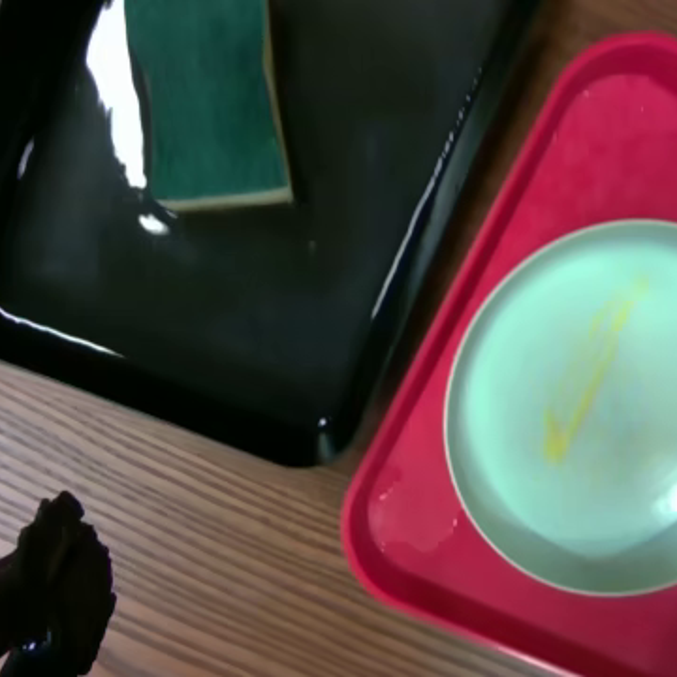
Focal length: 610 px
(1) From the camera, how far is the plate at pixel x=627, y=392? Give it in centimeters. Return JSON.
Solution: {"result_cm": 31.0}
(2) Move the end effector until it points at the red tray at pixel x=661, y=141 — how far in each direction, sideways and vertical? Give it in centimeters. Return JSON. Positive means right and up.
Solution: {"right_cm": 12.3, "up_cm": 2.8}
(3) Along the approach direction, how far is the sponge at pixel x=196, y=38 past the fingertips? Give it in centimeters. Return JSON.
Solution: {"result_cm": 19.7}
(4) Looking at the gripper, is the plate at pixel x=627, y=392 off to its left or its right? Return JSON.
Solution: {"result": "right"}
(5) teleop check: sideways distance from claw to the sponge? Give it in centimeters. Return JSON. Positive means right.
Solution: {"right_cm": -8.4}
(6) Along the approach direction, how far is the red tray past the fingertips? Give it in centimeters. Return JSON.
Solution: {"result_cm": 24.0}
(7) Is it an upward or downward move in the gripper's image to point at the sponge? Return JSON.
Solution: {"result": "up"}
